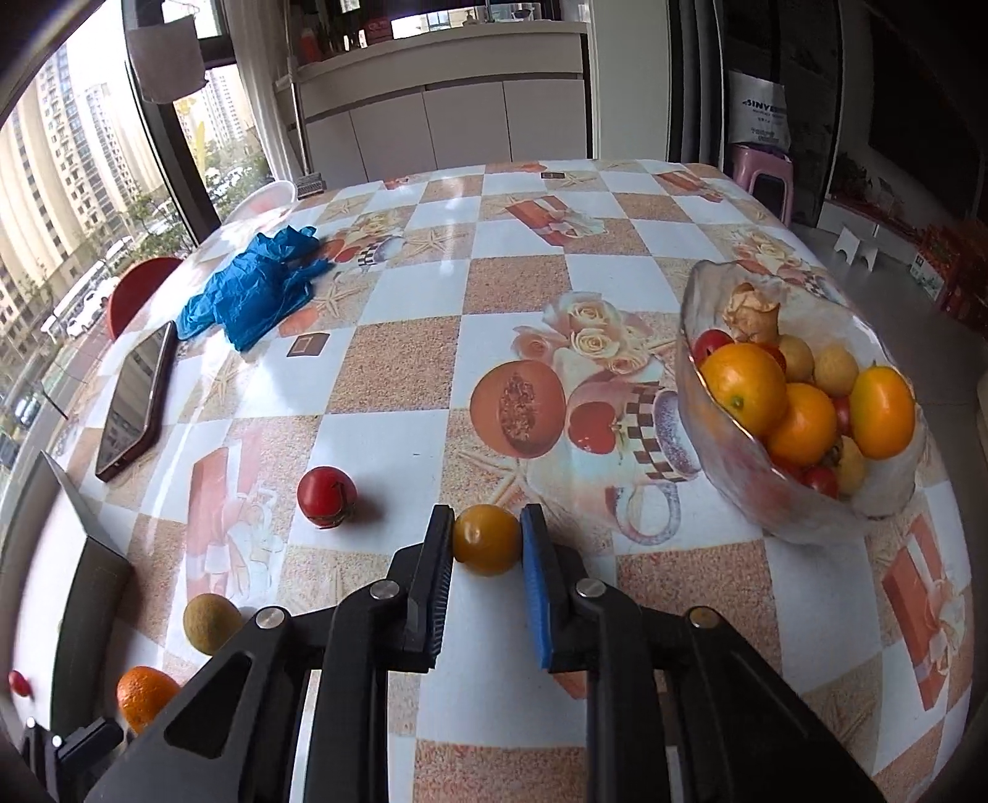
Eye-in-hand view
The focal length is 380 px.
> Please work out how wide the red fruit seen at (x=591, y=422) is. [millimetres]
Around 20mm across.
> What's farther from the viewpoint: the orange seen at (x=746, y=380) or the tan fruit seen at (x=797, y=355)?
The tan fruit is the farther one.
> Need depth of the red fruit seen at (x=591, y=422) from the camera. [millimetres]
155mm.
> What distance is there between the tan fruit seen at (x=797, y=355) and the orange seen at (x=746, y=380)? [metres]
~0.067m
